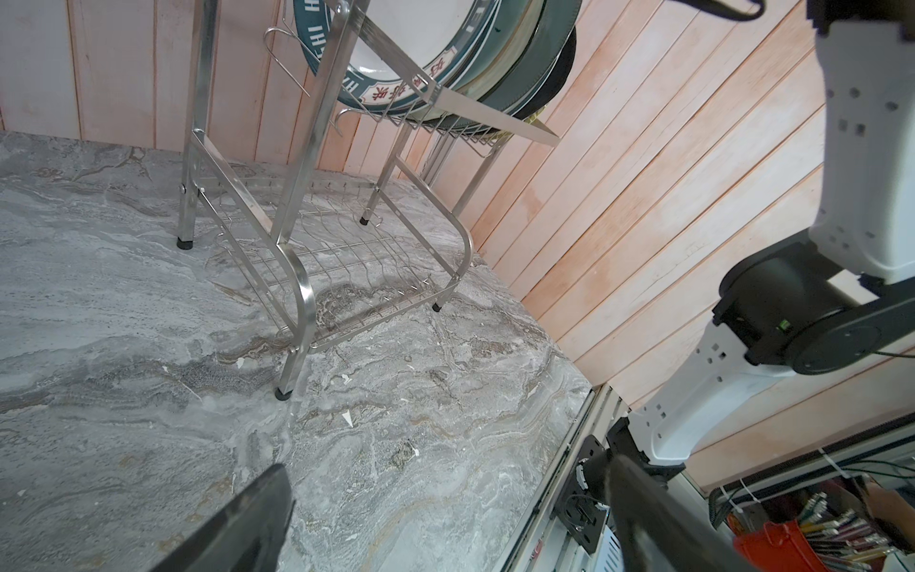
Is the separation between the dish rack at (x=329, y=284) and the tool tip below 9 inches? no
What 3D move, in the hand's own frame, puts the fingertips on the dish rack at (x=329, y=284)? left by 7.2 inches, down by 4.8 inches, forward by 14.9 inches
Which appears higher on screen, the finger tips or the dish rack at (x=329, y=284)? the dish rack at (x=329, y=284)
